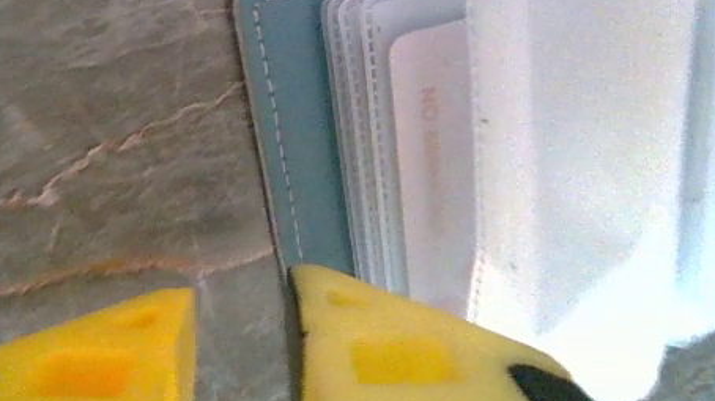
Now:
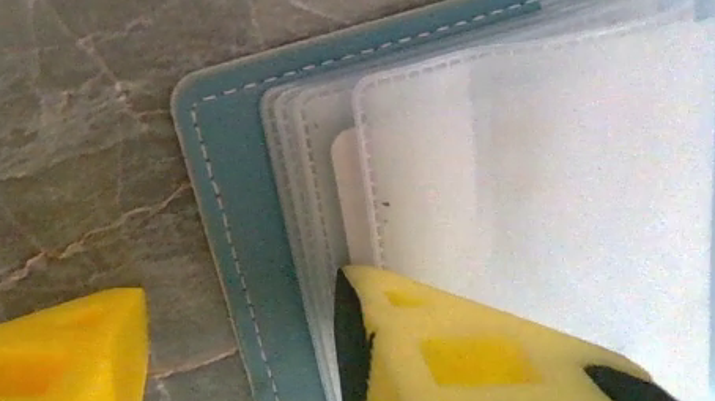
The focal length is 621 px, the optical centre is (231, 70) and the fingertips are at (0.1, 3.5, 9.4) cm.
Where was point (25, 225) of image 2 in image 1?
[90, 115]
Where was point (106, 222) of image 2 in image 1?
[164, 116]
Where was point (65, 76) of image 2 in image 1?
out of view
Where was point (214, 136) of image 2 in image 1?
[273, 35]
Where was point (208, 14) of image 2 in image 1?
out of view
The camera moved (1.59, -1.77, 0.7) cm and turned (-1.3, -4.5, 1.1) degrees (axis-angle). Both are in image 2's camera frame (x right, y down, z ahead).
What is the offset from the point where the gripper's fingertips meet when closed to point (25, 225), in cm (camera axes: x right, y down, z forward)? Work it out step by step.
Same point in image 1: (90, 115)
Lens distortion: small
With the camera's turn undone = (90, 115) rotated by (1.3, 4.5, -1.1) degrees = (141, 102)
Parallax in y = 102 - 225 = -123 px
Pixels from centre = 102 - 70 = 32 px
Depth = (focal length * move down - pixels from centre * move ahead) / parallax = (621 * (-1.77) - 32 * 0.7) / (-123) = (-1099.17 - 22.4) / (-123) = -1121.57 / (-123) = 9.1 cm
Right of the camera = (x - centre x) * depth / focal length = (25 - 231) * 9.1 / 621 = -3.0 cm
Down from the camera = (y - centre y) * depth / focal length = (225 - 70) * 9.1 / 621 = 2.3 cm
Offset = (right, down, depth) - fingertips = (-3.0, 2.3, 9.1) - (0.1, 3.5, 9.4) = (-3.1, -1.2, -0.3) cm
Would closing now pinch that exact spot? maybe
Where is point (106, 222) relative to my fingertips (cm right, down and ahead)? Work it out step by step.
Same point in image 1: (164, 116)
Lens distortion: small
With the camera's turn undone = (164, 116) rotated by (1.3, 4.5, -1.1) degrees = (214, 102)
Parallax in y = 102 - 222 = -120 px
Pixels from centre = 102 - 70 = 32 px
Depth = (focal length * move down - pixels from centre * move ahead) / parallax = (621 * (-1.77) - 32 * 0.7) / (-120) = (-1099.17 - 22.4) / (-120) = -1121.57 / (-120) = 9.3 cm
Right of the camera = (x - centre x) * depth / focal length = (106 - 231) * 9.3 / 621 = -1.9 cm
Down from the camera = (y - centre y) * depth / focal length = (222 - 70) * 9.3 / 621 = 2.3 cm
Offset = (right, down, depth) - fingertips = (-1.9, 2.3, 9.3) - (0.1, 3.5, 9.4) = (-2.0, -1.2, -0.1) cm
Would closing now pinch that exact spot? maybe
